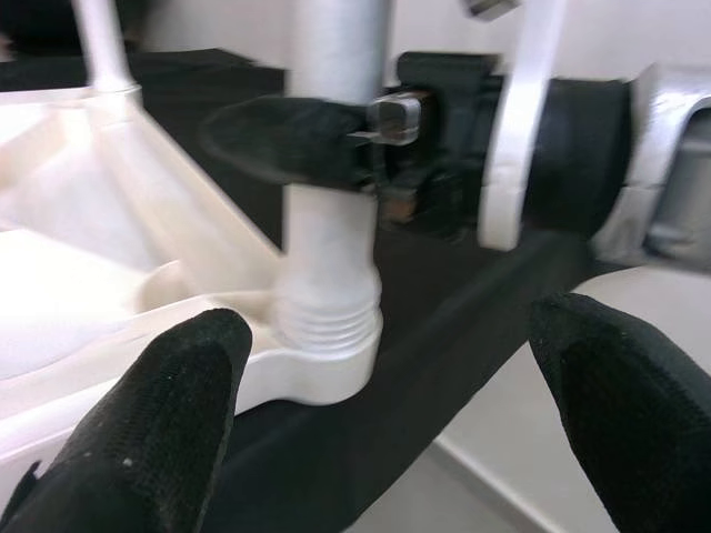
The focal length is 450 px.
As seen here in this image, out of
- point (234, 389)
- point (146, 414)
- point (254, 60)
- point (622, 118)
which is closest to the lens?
point (146, 414)

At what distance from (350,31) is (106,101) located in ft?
1.536

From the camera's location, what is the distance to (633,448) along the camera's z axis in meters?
0.069

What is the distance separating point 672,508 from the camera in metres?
0.062

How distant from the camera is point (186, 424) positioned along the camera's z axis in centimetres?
6.8

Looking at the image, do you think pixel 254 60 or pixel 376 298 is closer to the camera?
pixel 376 298

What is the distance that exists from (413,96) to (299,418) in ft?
0.536

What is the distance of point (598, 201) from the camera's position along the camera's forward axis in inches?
4.98

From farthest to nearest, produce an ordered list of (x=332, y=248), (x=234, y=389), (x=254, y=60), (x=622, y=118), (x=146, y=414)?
(x=254, y=60), (x=332, y=248), (x=622, y=118), (x=234, y=389), (x=146, y=414)

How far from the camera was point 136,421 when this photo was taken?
62 mm

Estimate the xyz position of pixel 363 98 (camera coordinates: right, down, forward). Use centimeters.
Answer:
(0.2, -5.3, 14.4)

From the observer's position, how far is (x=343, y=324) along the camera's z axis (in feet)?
0.737

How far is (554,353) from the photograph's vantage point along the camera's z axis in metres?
0.088

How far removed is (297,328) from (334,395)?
0.140 ft

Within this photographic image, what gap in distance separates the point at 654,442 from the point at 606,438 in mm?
10

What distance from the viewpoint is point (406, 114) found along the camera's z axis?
0.421 ft

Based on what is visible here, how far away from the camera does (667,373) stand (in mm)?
64

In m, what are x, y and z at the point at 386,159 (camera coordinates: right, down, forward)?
(0.009, -0.034, 0.145)

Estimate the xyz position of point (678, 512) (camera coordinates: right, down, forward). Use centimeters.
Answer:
(4.3, 3.3, 6.1)

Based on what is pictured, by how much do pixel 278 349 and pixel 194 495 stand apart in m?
0.158

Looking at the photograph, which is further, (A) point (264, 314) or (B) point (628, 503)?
(A) point (264, 314)

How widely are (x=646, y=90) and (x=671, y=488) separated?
0.330 ft

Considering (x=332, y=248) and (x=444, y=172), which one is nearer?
(x=444, y=172)
